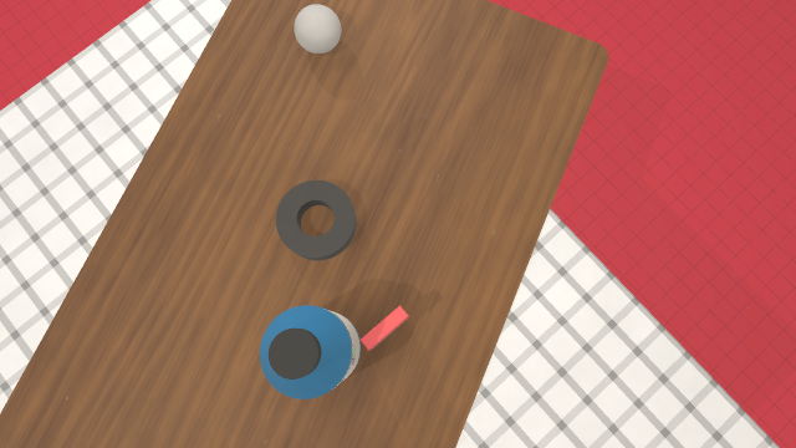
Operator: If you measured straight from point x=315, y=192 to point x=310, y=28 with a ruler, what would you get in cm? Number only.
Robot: 14.5
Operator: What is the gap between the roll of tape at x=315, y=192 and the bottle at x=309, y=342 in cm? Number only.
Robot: 4.4
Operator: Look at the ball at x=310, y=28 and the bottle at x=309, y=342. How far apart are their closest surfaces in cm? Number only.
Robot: 23.3
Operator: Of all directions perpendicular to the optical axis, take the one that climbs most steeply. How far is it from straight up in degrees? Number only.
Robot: 78
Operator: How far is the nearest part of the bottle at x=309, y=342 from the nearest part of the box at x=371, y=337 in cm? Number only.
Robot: 0.4
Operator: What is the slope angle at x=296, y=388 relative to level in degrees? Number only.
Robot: 57
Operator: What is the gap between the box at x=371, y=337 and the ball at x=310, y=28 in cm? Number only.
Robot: 24.2
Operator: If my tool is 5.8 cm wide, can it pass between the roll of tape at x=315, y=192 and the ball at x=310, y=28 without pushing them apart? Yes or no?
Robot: Yes
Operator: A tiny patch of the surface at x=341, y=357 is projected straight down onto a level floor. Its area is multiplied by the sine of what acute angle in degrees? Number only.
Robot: 33
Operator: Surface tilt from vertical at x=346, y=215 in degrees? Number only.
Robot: 89
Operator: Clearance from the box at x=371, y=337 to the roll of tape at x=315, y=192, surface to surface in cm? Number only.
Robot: 7.1
